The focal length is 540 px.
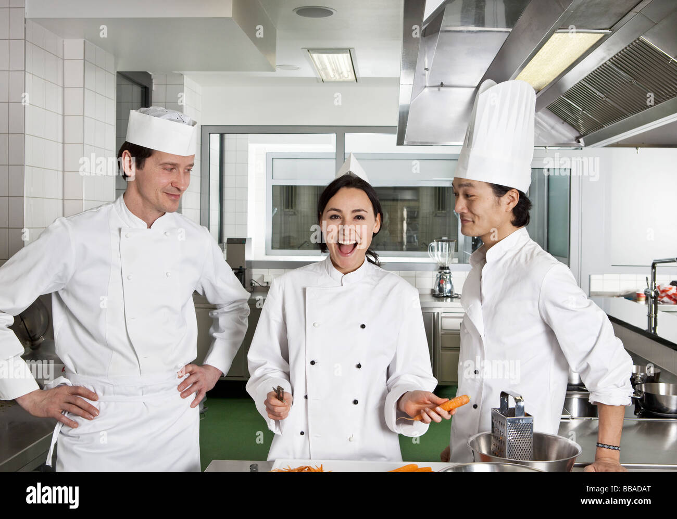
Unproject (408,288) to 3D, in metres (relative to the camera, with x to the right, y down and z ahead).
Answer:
(0.20, 0.08, 1.56)

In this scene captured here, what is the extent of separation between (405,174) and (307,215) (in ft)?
3.35

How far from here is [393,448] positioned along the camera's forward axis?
1474mm

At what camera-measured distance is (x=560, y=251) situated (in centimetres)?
470

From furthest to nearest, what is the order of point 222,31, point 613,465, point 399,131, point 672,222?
1. point 672,222
2. point 222,31
3. point 399,131
4. point 613,465

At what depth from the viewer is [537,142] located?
8.24 feet

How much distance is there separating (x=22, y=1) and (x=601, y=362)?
3151mm

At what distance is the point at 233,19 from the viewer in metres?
2.90

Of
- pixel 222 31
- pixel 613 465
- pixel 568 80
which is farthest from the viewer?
pixel 222 31

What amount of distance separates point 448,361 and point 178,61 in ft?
9.83

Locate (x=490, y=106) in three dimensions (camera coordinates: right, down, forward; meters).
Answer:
(0.41, -0.42, 1.49)

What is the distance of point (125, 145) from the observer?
162 centimetres

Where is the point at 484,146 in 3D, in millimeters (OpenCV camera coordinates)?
(397, -308, 1485)

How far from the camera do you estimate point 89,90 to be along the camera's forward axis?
327 centimetres

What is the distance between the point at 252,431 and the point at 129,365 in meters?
2.48

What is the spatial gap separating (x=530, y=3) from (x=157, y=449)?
57.5 inches

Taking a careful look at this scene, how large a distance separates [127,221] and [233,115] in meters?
3.65

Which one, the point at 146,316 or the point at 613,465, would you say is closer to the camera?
the point at 613,465

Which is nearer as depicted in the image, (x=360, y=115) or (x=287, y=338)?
(x=287, y=338)

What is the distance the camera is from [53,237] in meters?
1.46

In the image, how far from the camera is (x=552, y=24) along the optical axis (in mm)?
1111

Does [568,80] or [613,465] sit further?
[568,80]

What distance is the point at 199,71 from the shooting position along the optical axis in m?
3.92
